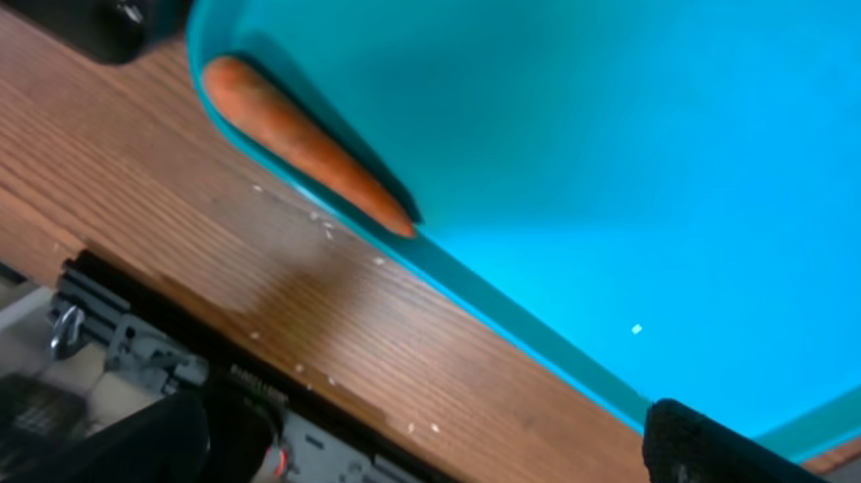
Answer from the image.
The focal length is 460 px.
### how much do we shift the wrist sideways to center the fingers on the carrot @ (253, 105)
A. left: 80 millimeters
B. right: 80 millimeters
A.

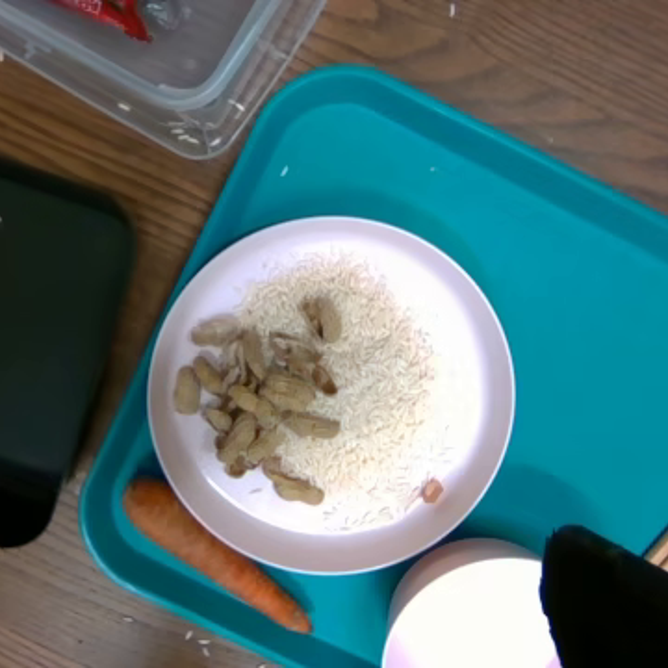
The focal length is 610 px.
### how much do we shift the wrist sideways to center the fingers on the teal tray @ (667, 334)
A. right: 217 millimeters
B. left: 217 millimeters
A.

